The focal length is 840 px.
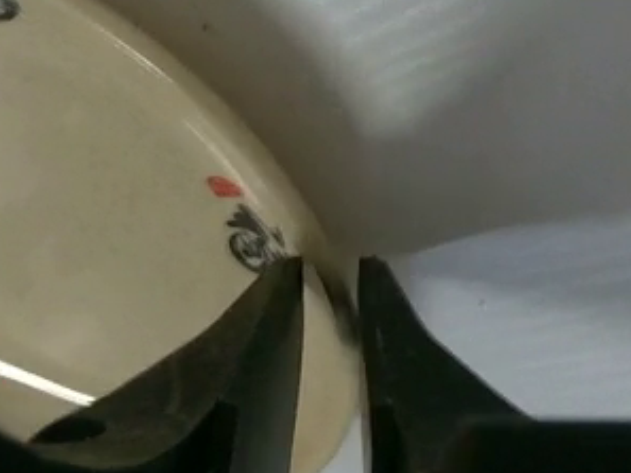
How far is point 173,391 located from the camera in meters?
0.09

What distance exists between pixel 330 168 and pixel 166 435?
78mm

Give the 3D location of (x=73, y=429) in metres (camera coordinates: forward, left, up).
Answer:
(0.077, 0.022, -0.017)

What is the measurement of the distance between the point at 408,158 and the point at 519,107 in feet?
0.07

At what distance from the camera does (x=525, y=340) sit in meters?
0.15

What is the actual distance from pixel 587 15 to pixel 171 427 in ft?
0.25

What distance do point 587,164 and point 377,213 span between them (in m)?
0.04

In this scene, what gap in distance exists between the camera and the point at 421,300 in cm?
15.8

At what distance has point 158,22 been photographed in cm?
13.7

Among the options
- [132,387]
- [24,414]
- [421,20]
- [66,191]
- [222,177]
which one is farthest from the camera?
[24,414]

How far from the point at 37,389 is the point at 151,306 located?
0.157 feet

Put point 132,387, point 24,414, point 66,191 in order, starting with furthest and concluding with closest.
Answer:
point 24,414 > point 66,191 > point 132,387

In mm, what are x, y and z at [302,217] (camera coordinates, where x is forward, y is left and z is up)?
(140, 2, 3)

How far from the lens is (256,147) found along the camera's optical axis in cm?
13.6

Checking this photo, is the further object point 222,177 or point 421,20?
point 222,177

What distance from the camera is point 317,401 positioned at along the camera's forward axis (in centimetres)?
16.6

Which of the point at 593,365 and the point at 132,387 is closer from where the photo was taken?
the point at 132,387

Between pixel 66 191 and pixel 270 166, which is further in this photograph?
pixel 66 191

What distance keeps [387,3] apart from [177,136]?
4.4cm

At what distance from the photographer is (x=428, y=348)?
100 mm

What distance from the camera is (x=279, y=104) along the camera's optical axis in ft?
0.46

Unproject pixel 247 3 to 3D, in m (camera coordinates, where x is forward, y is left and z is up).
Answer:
(0.128, 0.011, 0.036)

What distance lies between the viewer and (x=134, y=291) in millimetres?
177
